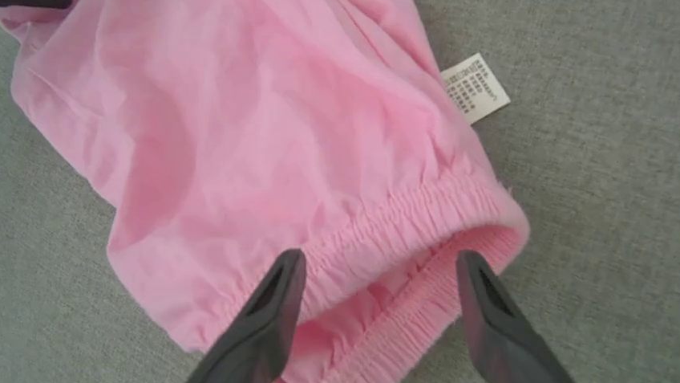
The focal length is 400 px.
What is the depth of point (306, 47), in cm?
16.8
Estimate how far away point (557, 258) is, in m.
0.145
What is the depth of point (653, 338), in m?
0.133
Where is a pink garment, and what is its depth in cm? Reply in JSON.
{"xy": [255, 124], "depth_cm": 16.9}
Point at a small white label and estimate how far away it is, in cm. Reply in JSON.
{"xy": [476, 88], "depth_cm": 16.0}
